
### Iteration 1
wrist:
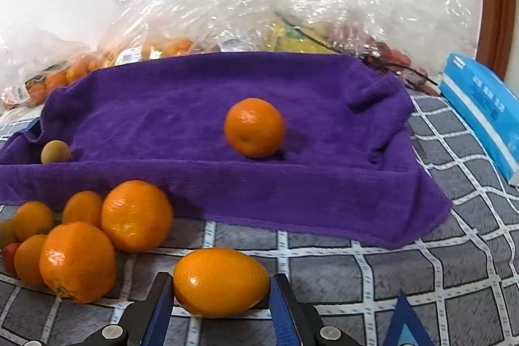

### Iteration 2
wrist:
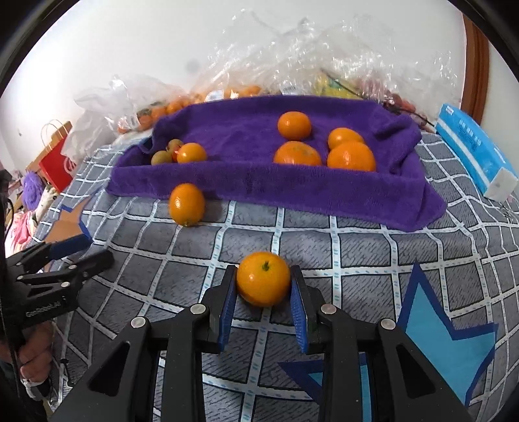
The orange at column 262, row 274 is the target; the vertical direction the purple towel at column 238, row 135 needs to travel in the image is down.
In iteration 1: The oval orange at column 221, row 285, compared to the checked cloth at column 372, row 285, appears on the left side in the image.
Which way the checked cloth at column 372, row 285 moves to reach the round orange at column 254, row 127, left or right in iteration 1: left.
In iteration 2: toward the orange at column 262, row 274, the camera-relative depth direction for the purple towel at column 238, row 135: closer
